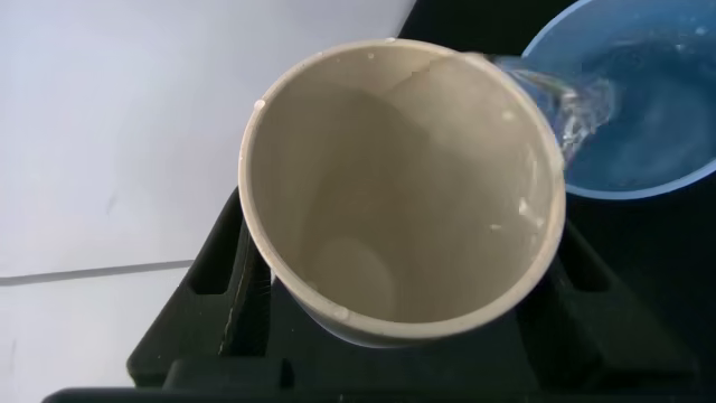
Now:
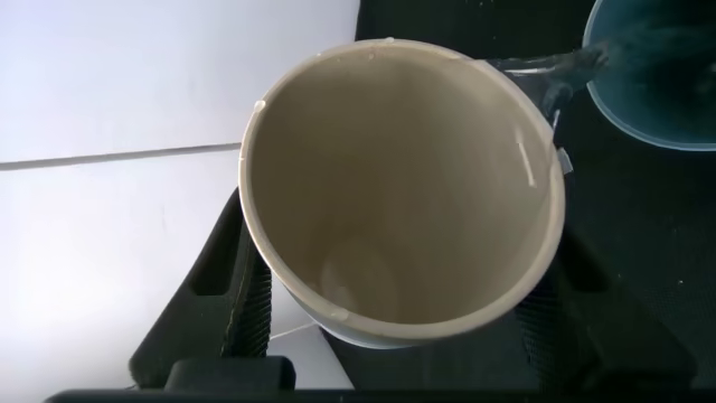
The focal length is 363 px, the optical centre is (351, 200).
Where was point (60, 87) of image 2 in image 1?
out of view
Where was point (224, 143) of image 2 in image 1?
[140, 263]
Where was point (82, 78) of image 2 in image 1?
out of view
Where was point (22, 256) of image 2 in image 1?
out of view
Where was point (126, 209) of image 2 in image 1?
out of view
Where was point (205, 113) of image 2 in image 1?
[123, 229]
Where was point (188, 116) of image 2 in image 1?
[96, 232]
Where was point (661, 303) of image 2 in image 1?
out of view
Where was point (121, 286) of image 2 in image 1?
out of view
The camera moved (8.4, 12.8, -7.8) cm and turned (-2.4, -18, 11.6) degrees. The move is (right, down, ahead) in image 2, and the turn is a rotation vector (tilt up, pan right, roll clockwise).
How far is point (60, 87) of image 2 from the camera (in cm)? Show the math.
In image 1: out of view, so can't triangulate
Estimated depth ≈ 31.8 cm
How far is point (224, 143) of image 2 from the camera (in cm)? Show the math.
In image 1: (140, 263)
Lens distortion: small
Without the rotation = (140, 263) rotated by (2.4, 18, -11.6) degrees = (286, 267)
Shift in y = 267 − 143 = 124 px
Pixels from centre = 267 − 200 = 67 px
Depth = (focal length × move down − pixels from centre × move ahead) ÷ shift = (363 × 12.8 − 67 × (-7.8)) ÷ 124 = (4646.4 − (-522.6)) ÷ 124 = 5169 ÷ 124 = 41.7 cm
